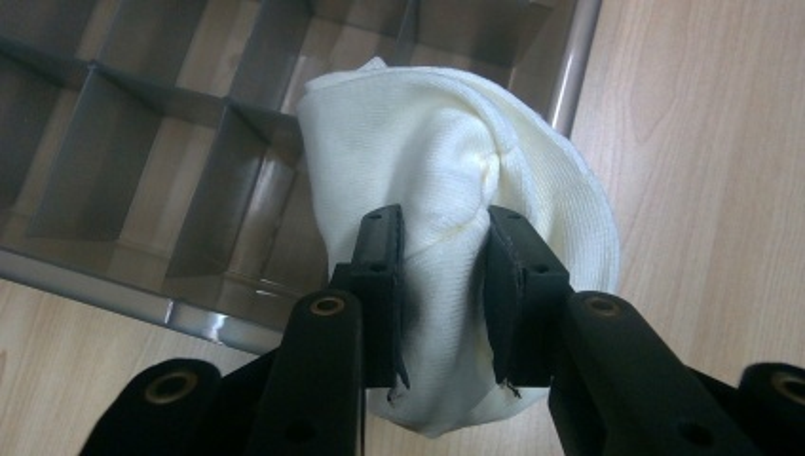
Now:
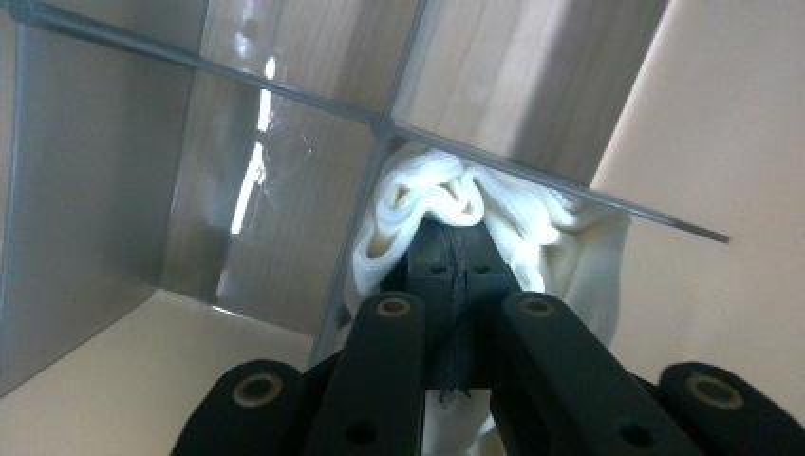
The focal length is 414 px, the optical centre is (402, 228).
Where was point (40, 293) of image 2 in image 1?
[193, 229]
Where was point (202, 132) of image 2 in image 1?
[267, 176]
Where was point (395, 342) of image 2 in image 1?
on the gripper
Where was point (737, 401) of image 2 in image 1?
on the gripper
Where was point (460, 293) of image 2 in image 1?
moved
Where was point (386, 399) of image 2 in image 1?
on the gripper
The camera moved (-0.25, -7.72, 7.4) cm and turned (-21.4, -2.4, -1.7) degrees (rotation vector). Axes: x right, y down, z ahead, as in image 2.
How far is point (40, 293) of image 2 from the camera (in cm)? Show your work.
Same point in image 1: (193, 229)
Lens distortion: small
Corrected for the turn = (193, 229) rotated by (21.4, 2.4, 1.7) degrees = (202, 62)
Disparity in y = 62 − 293 = -231 px
Pixels from centre = 62 − 228 = -166 px
Depth = (focal length × move down − pixels from centre × move ahead) ÷ disparity = (414 × (-7.72) − (-166) × 7.4) ÷ (-231) = (-3196.08 − (-1228.4)) ÷ (-231) = -1967.68 ÷ (-231) = 8.5 cm
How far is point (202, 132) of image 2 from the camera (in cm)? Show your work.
Same point in image 1: (267, 176)
Lens distortion: small
Corrected for the turn = (267, 176) rotated by (21.4, 2.4, 1.7) degrees = (274, 0)
Disparity in y = 0 − 132 = -132 px
Pixels from centre = 0 − 228 = -228 px
Depth = (focal length × move down − pixels from centre × move ahead) ÷ disparity = (414 × (-7.72) − (-228) × 7.4) ÷ (-132) = (-3196.08 − (-1687.2)) ÷ (-132) = -1508.88 ÷ (-132) = 11.4 cm
